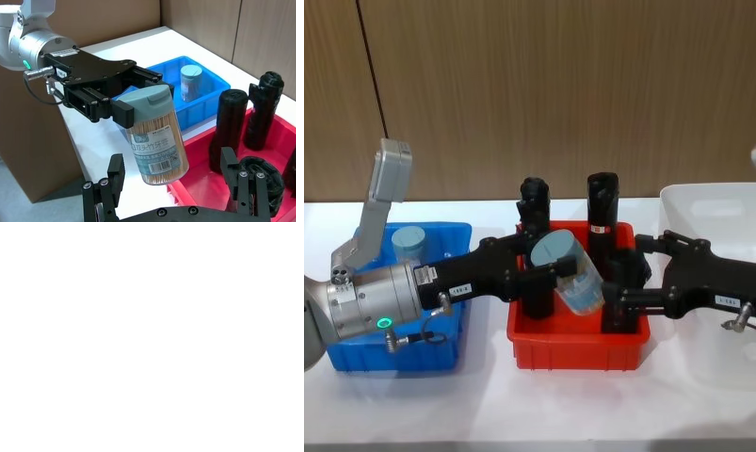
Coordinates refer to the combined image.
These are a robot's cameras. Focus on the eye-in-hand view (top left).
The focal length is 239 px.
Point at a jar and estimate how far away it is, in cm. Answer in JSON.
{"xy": [155, 138], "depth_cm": 19.9}
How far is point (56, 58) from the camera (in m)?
0.263
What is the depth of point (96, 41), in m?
0.869
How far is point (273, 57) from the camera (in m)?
0.605
